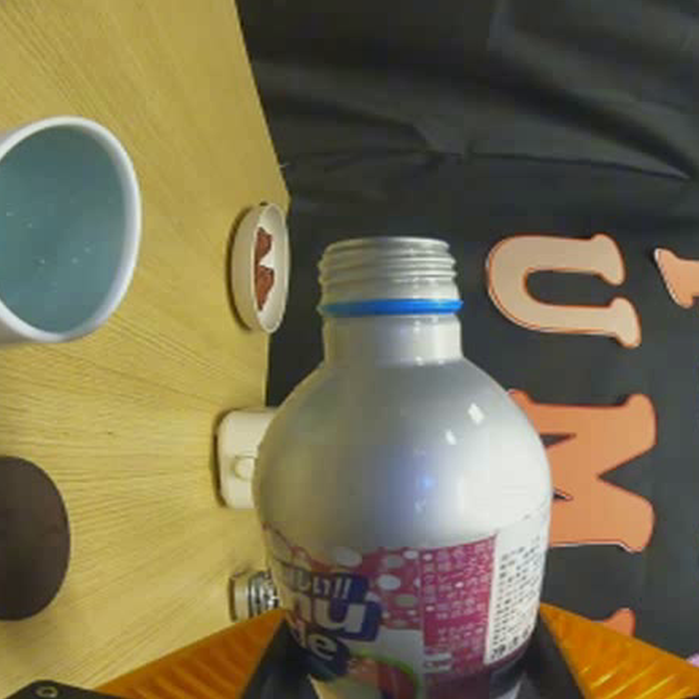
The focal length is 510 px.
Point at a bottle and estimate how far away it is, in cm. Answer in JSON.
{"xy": [404, 471], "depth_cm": 9.1}
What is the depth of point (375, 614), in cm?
9.6
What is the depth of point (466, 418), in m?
0.10
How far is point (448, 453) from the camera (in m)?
0.09
